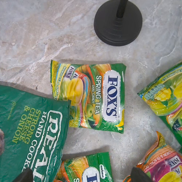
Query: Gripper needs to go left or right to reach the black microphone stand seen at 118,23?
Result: To reach the black microphone stand seen at 118,23, the hand has to go right.
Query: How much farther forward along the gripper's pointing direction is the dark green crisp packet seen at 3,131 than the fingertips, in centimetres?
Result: In the pointing direction, the distance still to close between the jaws and the dark green crisp packet seen at 3,131 is 13 centimetres.
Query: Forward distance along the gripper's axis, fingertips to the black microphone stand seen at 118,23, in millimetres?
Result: Measured along the approach axis, the fingertips are short of the black microphone stand seen at 118,23 by 272 millimetres.
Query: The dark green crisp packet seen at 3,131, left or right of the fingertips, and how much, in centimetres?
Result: To be in line with the dark green crisp packet seen at 3,131, the fingertips should slide 16 centimetres to the left.
